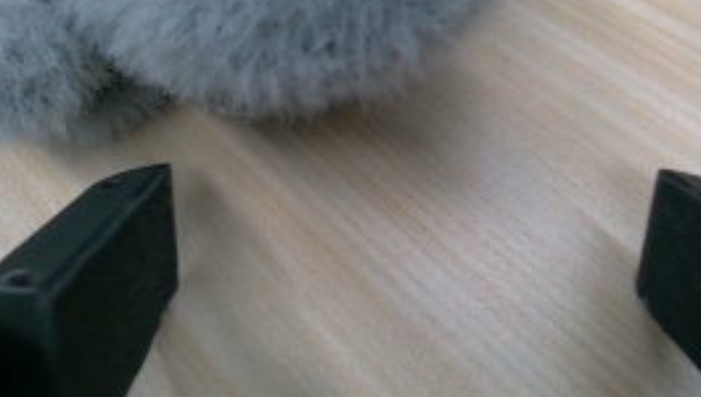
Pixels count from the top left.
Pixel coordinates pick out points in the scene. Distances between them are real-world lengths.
the spot at (x=70, y=51) ↔ the spot at (x=596, y=250) distance = 9.9 cm.
the spot at (x=191, y=112) to the spot at (x=152, y=146) dist = 1.1 cm.
depth to the spot at (x=279, y=78) = 9.0 cm.
the spot at (x=191, y=112) distance to camera = 12.0 cm.
the spot at (x=199, y=144) z distance from camera = 11.6 cm.
the spot at (x=596, y=250) camera depth = 10.7 cm.
sensor-to-spot at (x=416, y=152) distance = 11.5 cm.
the spot at (x=152, y=146) distance to camera = 11.6 cm.
